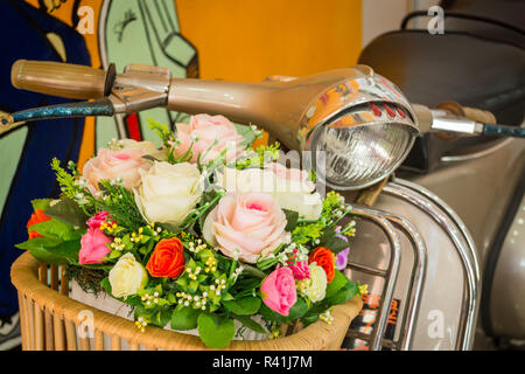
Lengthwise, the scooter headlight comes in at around 13.6 cm.
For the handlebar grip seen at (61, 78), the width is 3.8 cm.
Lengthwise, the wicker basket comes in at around 34.8 cm.
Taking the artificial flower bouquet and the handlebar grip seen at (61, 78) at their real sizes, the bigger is the artificial flower bouquet.
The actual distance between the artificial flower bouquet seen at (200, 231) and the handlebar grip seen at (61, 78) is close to 25.0 cm.
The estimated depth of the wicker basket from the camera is 75.8 cm.
